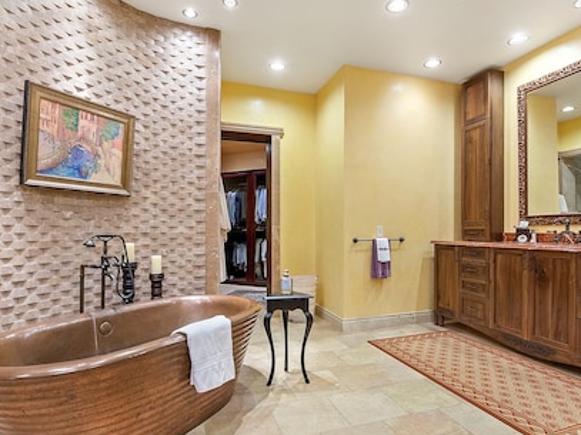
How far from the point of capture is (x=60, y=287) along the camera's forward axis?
8.40 feet

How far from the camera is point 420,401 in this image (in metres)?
2.24

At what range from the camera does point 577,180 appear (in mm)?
3053

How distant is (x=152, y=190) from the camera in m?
3.10

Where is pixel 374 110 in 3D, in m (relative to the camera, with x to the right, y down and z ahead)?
(0.98, -1.22, 3.98)

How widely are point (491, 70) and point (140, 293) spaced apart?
433cm

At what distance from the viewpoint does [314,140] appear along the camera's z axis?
4.70 metres

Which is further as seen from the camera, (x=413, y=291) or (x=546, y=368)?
(x=413, y=291)

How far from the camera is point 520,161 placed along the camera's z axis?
3.58 metres

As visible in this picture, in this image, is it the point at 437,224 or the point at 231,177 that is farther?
the point at 231,177

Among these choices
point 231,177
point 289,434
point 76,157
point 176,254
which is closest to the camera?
point 289,434

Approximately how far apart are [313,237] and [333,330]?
130 centimetres

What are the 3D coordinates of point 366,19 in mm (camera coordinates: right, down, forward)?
(677, -1734, 3086)

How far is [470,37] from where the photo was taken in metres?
3.32

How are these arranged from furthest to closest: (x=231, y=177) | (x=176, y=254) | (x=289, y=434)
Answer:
(x=231, y=177) → (x=176, y=254) → (x=289, y=434)

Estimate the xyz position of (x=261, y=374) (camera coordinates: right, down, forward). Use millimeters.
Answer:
(-219, 1262, 2726)

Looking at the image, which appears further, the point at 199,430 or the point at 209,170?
the point at 209,170

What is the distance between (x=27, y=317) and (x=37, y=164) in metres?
1.02

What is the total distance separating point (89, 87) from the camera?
9.05 ft

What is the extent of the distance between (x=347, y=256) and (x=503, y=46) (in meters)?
2.65

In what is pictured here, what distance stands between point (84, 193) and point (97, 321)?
38.6 inches

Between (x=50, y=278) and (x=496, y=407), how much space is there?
10.3ft

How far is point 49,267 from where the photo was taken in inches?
98.3
